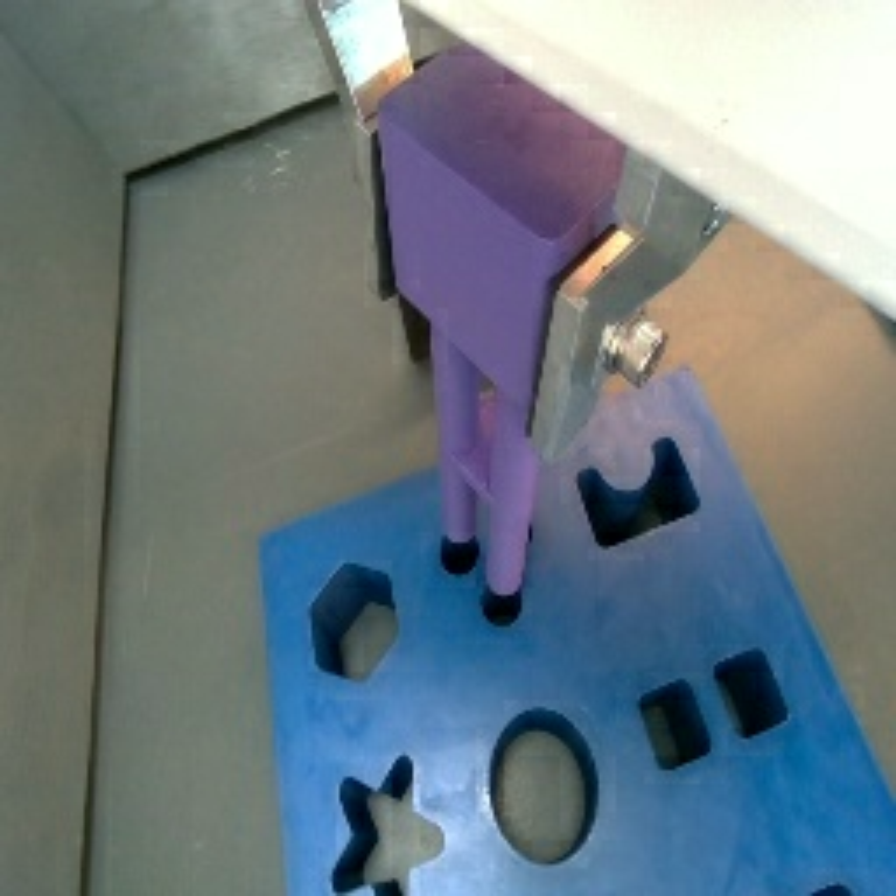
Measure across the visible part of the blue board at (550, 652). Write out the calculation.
Actual span: about 23.3 cm
Opposite edges: (270, 675), (811, 631)
Span in pixels = sqrt((811 - 270)^2 + (675 - 631)^2) = 543 px
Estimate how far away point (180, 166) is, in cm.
47.4
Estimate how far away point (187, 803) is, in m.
0.28
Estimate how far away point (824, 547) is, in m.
0.28
